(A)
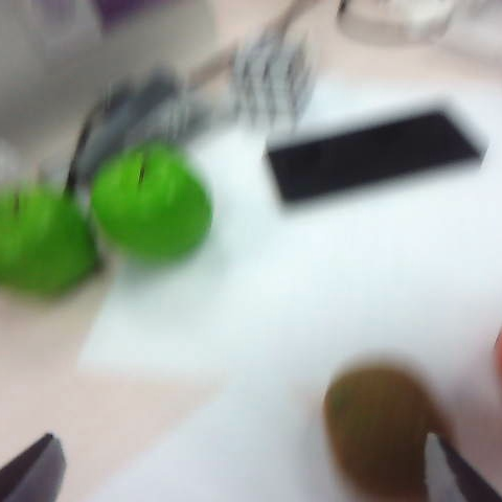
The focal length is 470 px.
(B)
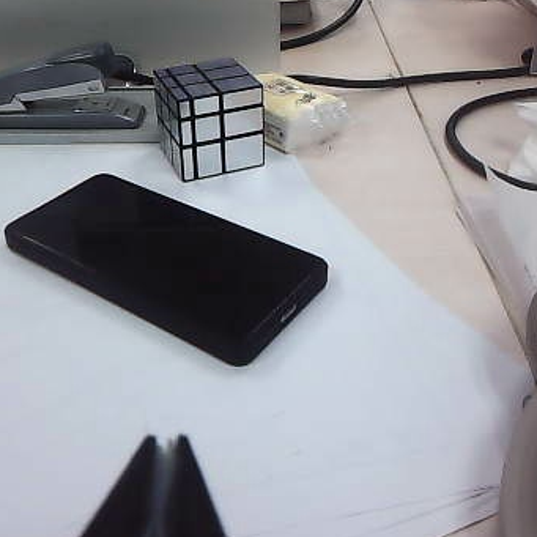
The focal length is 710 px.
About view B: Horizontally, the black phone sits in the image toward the left.
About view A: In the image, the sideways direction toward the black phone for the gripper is right.
